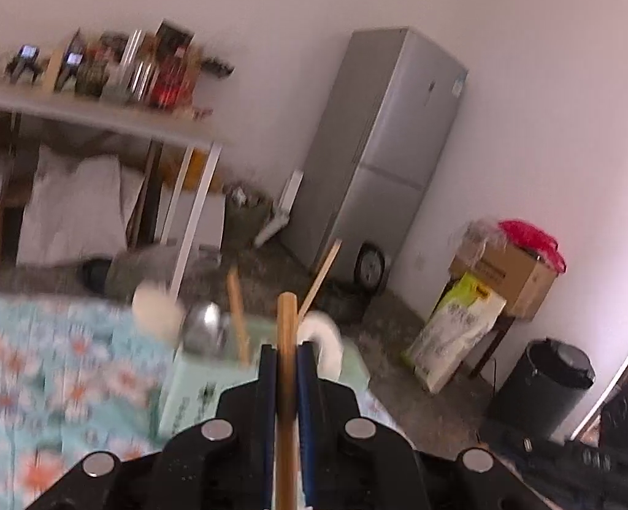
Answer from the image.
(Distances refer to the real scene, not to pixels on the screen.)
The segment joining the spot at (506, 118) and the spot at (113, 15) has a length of 2.46 m.
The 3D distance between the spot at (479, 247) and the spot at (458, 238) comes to 0.22 m.
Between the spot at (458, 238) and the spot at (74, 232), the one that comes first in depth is the spot at (74, 232).
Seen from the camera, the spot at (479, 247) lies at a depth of 1.74 m.
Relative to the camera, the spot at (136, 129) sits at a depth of 0.98 m.
